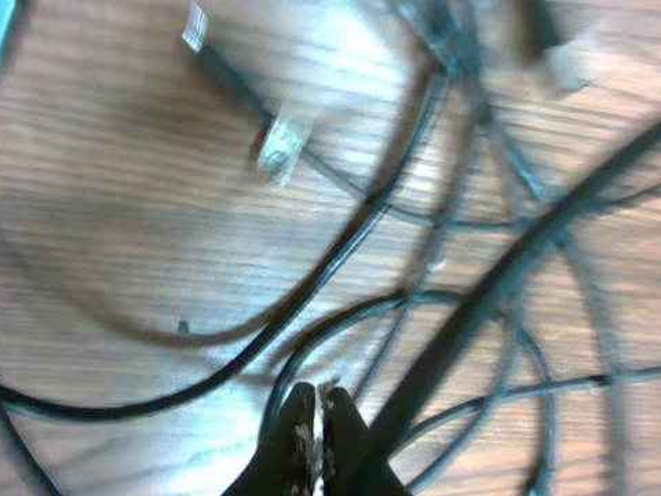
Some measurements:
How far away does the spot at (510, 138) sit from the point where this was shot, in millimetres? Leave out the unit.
151
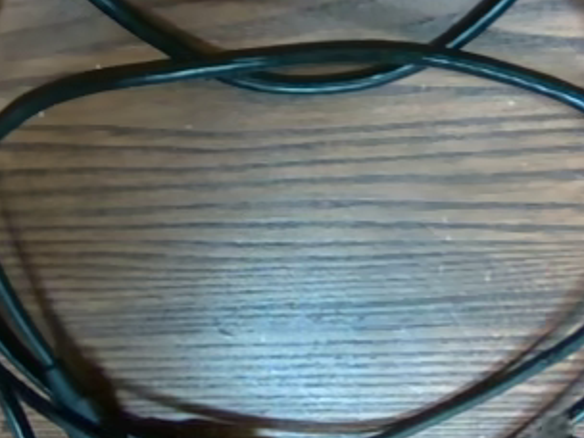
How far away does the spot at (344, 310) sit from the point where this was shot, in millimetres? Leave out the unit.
179
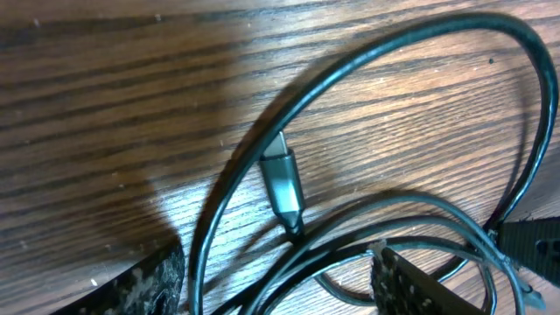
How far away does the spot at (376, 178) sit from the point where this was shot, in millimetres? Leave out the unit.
111
